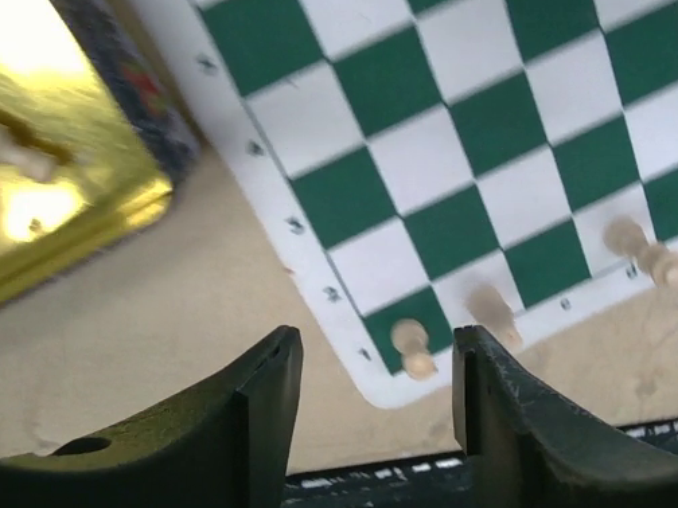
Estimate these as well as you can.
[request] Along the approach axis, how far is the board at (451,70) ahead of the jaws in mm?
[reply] 131
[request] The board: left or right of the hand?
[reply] right
